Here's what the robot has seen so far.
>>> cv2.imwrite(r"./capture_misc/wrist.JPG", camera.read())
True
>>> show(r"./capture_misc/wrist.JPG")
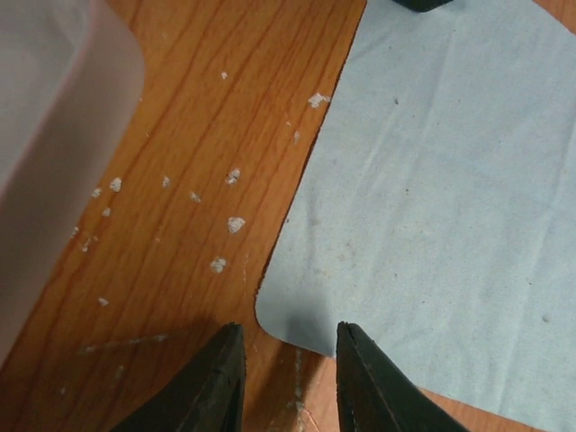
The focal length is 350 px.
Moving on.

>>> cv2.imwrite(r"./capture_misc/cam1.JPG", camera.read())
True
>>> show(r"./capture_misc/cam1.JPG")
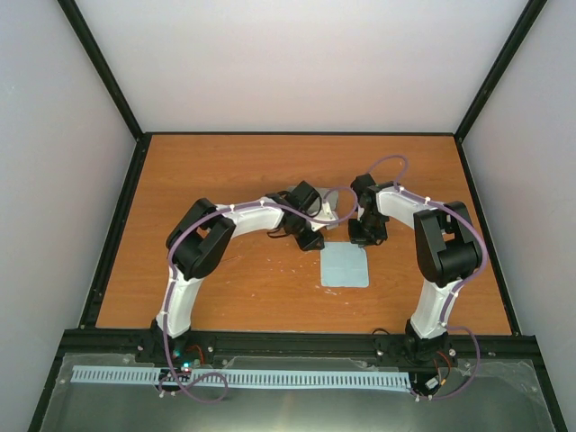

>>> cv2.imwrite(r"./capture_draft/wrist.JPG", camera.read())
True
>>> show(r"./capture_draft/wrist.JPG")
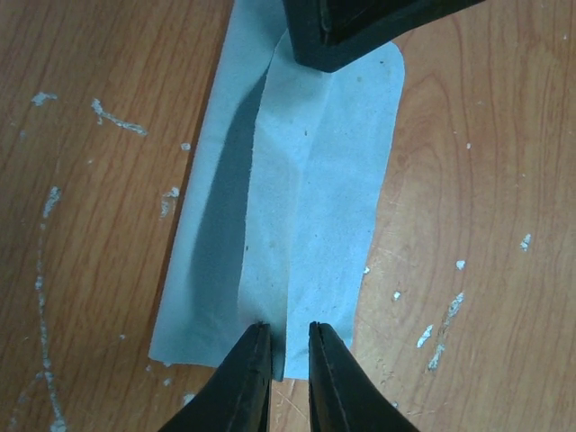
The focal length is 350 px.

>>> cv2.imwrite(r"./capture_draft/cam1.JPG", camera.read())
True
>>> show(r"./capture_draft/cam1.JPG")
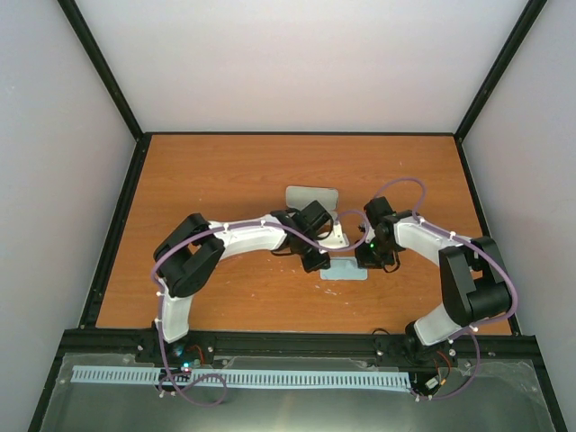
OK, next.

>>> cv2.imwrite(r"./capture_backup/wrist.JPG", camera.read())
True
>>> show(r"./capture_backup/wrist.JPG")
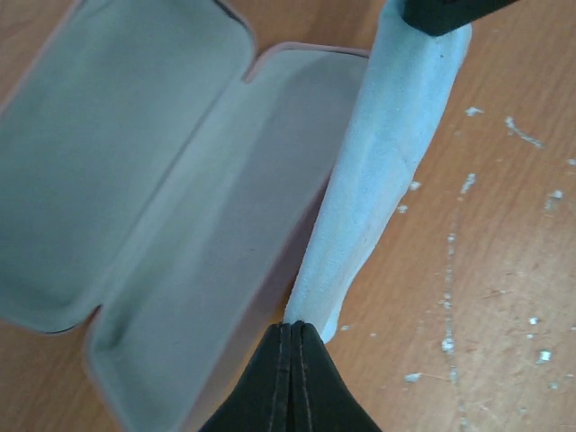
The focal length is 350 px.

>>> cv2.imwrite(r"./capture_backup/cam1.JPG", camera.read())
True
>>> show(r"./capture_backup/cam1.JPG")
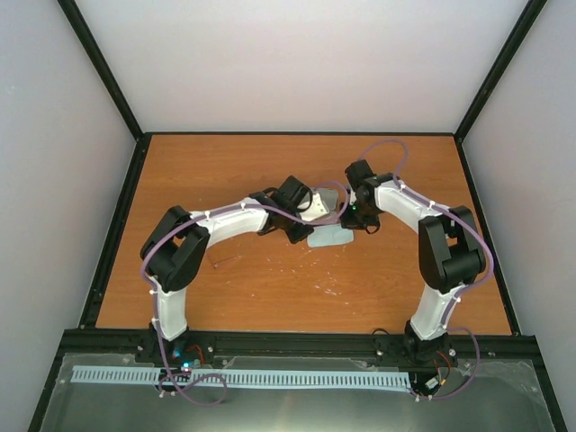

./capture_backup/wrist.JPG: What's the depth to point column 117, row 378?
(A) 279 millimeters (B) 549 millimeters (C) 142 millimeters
(C)
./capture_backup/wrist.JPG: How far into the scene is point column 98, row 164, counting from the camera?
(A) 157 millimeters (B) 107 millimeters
(A)
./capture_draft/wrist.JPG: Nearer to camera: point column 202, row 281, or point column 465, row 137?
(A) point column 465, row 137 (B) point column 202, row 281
(B)
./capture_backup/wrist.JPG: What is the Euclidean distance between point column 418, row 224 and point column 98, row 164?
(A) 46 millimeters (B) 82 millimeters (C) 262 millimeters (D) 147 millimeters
(D)
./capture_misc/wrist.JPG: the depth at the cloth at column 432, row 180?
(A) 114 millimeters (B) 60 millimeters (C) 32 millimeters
(A)
